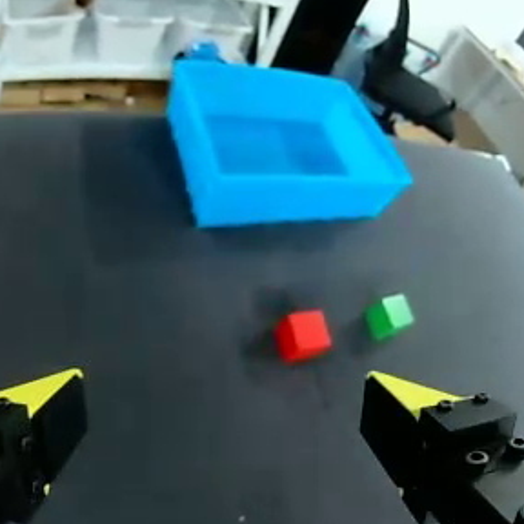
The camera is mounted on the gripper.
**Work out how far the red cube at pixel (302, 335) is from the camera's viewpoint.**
28.1 centimeters

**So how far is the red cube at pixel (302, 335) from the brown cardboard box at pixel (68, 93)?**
144.8 centimeters

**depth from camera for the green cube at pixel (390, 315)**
31.8 centimeters

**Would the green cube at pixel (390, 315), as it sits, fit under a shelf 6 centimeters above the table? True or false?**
true

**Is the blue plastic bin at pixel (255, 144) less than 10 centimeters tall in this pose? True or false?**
true

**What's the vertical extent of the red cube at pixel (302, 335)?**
2.7 centimeters

